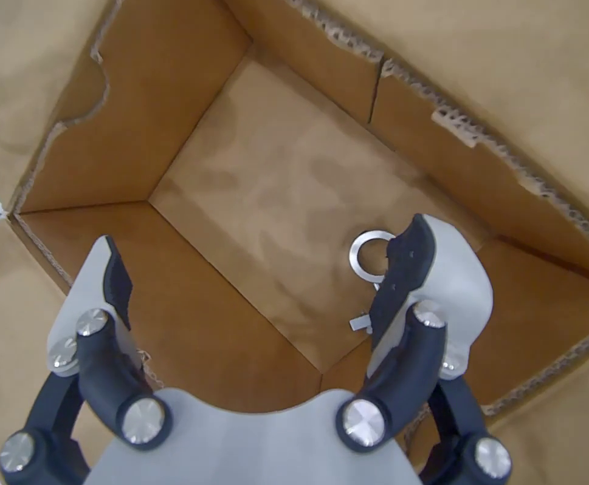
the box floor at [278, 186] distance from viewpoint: 297 mm.
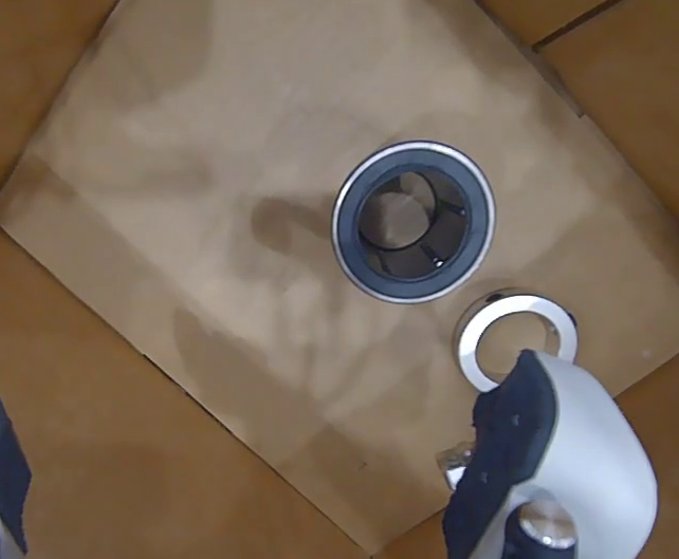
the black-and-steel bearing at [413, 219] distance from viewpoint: 229 mm.
